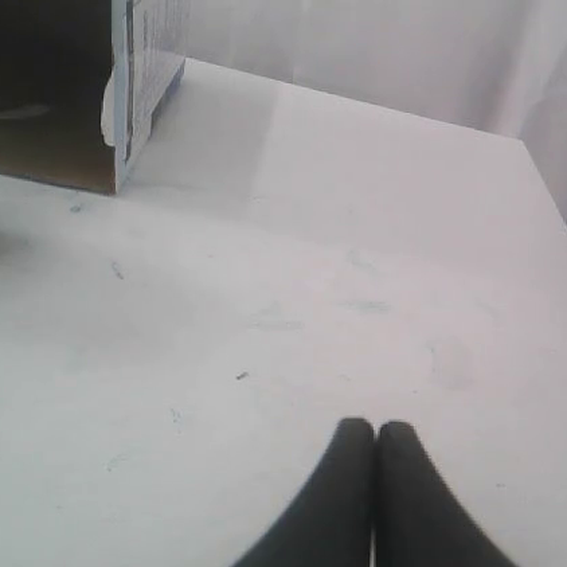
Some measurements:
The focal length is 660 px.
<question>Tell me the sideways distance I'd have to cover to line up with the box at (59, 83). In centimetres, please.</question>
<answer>left by 18.4cm</answer>
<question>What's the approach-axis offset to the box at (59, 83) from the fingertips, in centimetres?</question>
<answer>roughly 31.8cm</answer>
